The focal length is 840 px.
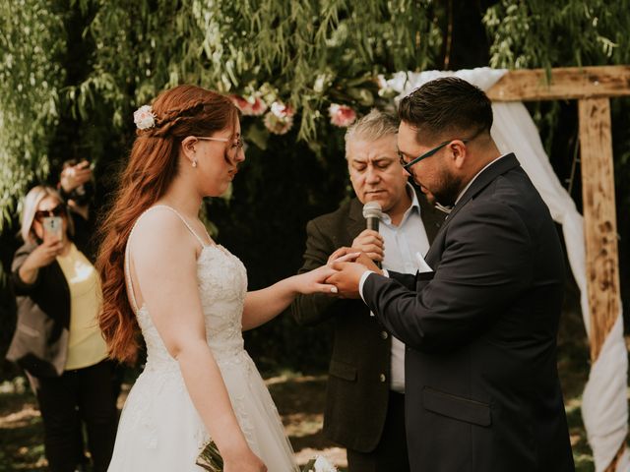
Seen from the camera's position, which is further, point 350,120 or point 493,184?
point 350,120

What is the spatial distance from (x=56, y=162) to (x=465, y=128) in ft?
16.4

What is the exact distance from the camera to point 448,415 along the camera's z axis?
8.30ft

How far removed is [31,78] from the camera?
557 cm

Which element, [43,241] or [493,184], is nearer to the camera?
[493,184]

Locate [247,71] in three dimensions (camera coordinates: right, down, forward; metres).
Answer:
(-0.42, -1.04, 5.28)

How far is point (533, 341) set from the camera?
249 centimetres

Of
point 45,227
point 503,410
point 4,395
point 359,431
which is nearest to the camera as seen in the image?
point 503,410

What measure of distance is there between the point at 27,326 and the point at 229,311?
8.53 feet

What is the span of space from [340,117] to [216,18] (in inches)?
38.1

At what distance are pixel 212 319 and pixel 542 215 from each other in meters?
1.13

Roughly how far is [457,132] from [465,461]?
100cm

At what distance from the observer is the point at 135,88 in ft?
19.4

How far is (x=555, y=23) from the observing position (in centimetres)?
568

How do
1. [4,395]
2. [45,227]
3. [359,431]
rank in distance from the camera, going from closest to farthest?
[359,431] → [45,227] → [4,395]

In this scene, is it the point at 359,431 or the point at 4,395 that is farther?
the point at 4,395

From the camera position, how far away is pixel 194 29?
5395mm

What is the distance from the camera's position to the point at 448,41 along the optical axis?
637 cm

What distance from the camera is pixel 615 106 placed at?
22.5 ft

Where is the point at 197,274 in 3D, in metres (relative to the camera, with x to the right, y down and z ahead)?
(-0.38, 0.13, 2.72)

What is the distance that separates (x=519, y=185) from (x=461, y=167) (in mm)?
186

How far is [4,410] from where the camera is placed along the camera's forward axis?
8.77 m

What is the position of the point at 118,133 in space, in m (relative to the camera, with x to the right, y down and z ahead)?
(-1.51, -0.79, 6.44)
